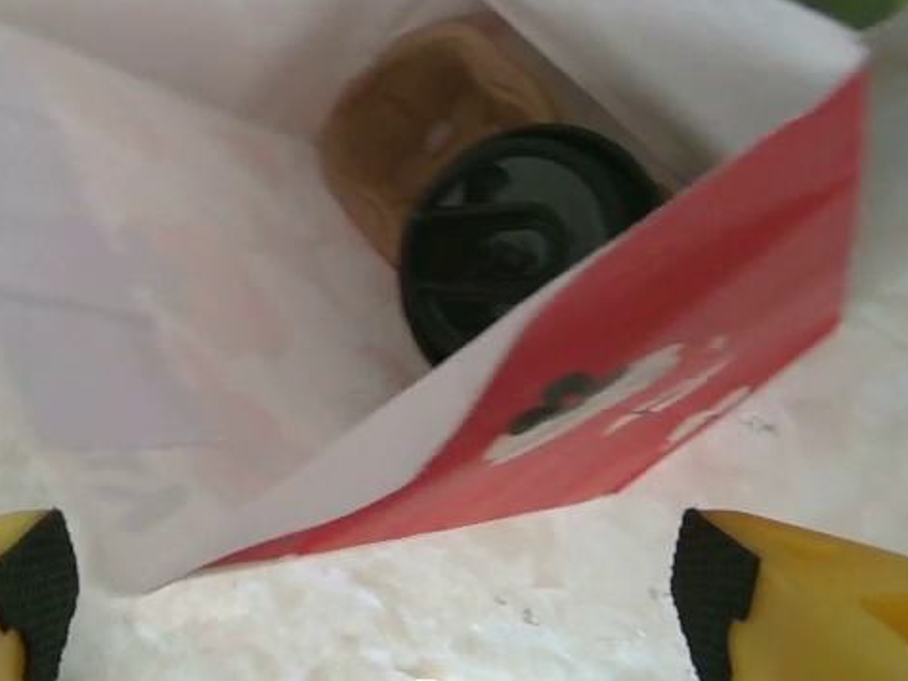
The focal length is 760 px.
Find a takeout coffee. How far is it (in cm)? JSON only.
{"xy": [524, 247], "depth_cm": 22.1}
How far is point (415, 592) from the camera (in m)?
0.353
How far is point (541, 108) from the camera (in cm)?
32.2
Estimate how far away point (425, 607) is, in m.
0.349
